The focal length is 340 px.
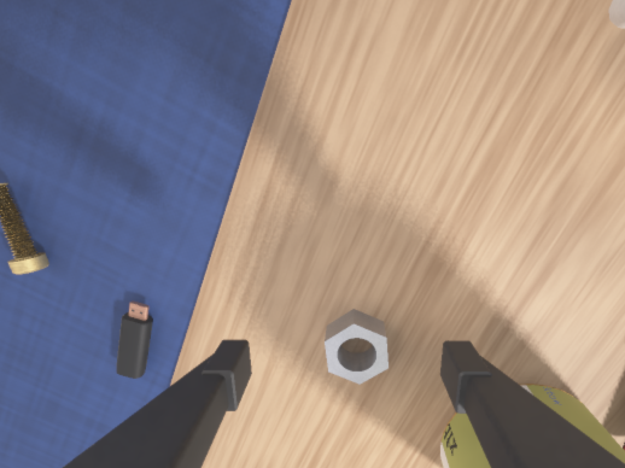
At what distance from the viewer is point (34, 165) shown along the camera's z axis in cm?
15.0

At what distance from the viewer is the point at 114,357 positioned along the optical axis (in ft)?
0.561

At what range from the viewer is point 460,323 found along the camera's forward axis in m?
0.144

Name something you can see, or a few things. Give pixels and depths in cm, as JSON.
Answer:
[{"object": "nut", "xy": [360, 361], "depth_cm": 14.7}, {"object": "bolt", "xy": [16, 233], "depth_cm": 15.0}, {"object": "plug", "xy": [134, 340], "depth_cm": 15.7}]

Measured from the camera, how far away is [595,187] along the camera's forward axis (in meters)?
0.124

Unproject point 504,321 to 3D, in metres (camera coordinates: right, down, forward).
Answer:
(0.085, 0.039, 0.141)

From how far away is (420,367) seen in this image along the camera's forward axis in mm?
152

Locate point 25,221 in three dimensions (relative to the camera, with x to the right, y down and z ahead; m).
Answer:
(-0.122, -0.004, 0.157)

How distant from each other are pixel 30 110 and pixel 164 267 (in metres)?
0.077

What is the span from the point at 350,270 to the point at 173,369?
0.102 metres

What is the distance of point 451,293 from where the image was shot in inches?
5.56

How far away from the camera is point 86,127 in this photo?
5.65 inches

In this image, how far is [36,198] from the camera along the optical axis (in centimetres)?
15.4
